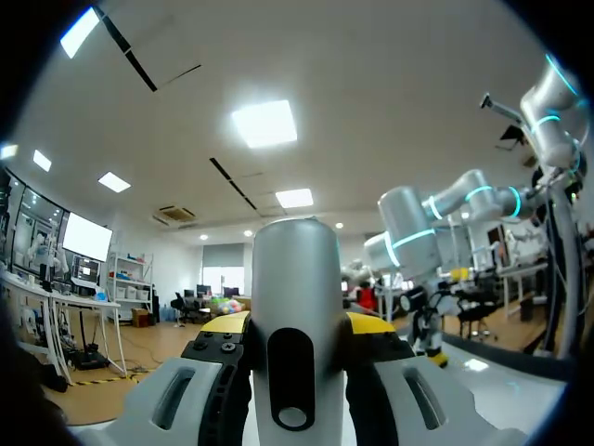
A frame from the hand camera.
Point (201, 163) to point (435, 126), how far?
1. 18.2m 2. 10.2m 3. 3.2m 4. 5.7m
3. 3.2m
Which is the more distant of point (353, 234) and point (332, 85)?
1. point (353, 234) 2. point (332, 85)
1. point (353, 234)
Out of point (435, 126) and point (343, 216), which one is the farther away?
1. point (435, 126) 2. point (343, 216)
2. point (343, 216)
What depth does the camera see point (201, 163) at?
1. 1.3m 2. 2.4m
2. 2.4m
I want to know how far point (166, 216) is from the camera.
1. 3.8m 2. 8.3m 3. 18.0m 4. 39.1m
1. 3.8m
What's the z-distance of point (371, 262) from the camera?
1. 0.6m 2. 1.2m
1. 0.6m
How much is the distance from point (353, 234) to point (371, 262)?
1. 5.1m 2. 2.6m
1. 5.1m
